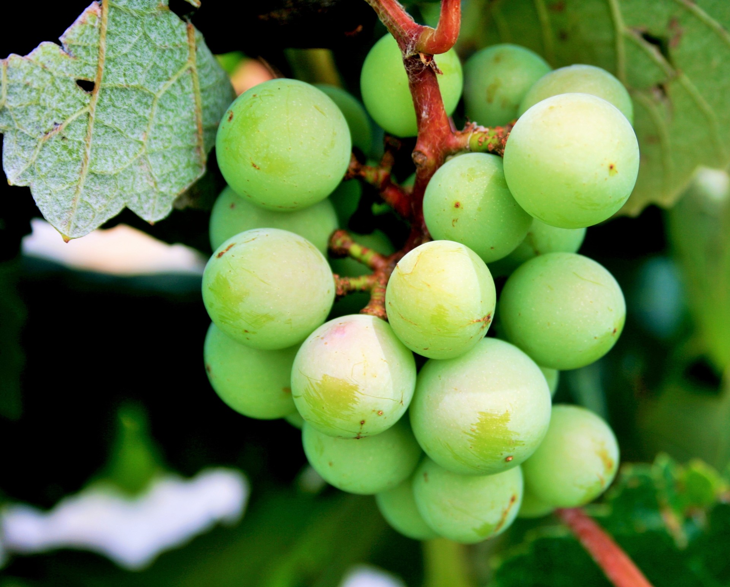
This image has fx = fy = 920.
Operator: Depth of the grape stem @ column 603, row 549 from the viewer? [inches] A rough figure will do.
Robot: Depth: 6 inches.
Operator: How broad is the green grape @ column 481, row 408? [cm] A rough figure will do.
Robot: Best guess: 2 centimeters.
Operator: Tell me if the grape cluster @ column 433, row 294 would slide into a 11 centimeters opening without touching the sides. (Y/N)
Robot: Y
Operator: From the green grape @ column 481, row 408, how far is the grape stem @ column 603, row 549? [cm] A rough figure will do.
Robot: I get 5 centimeters.
